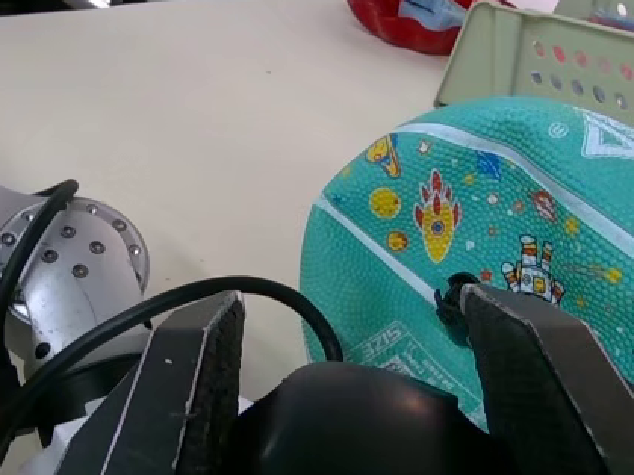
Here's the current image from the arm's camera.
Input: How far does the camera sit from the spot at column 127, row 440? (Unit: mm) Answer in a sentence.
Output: The camera is separated from the spot at column 127, row 440 by 60 millimetres.
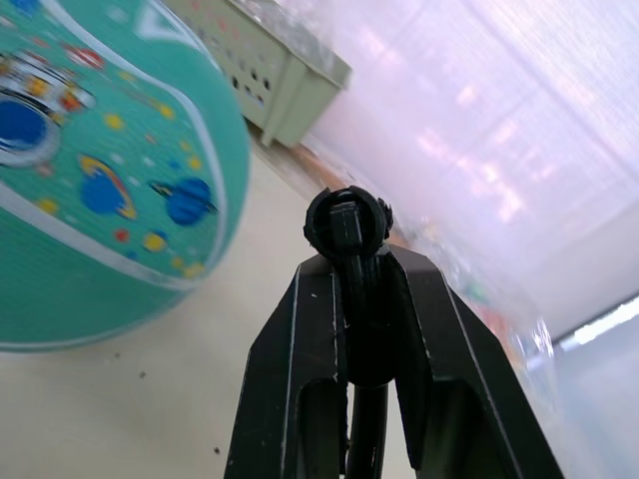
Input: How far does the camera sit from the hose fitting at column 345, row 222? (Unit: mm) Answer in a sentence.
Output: The camera is separated from the hose fitting at column 345, row 222 by 85 millimetres.
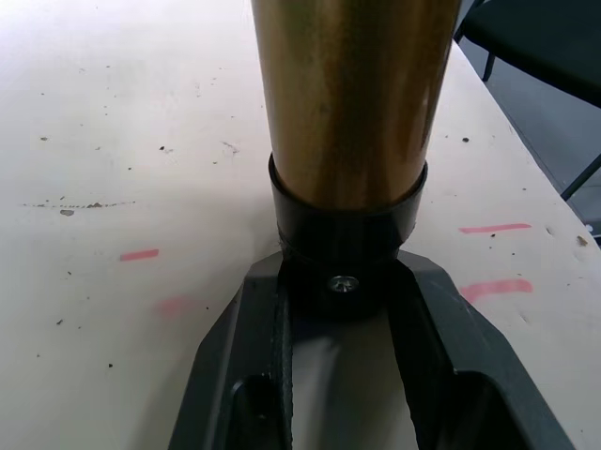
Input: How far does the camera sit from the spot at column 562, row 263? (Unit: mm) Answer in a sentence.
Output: The camera is separated from the spot at column 562, row 263 by 103 millimetres.
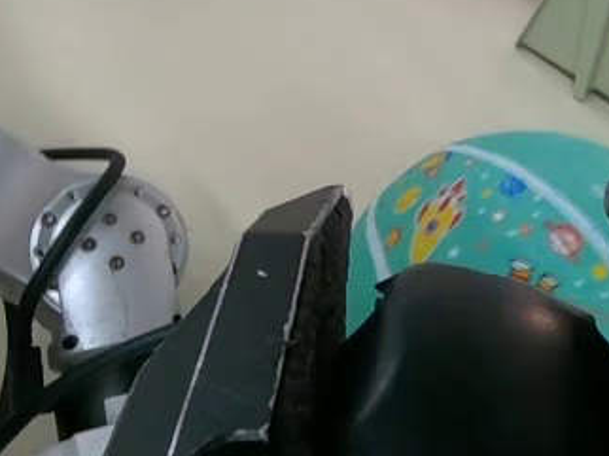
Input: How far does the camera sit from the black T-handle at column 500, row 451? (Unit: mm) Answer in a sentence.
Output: The camera is separated from the black T-handle at column 500, row 451 by 67 millimetres.
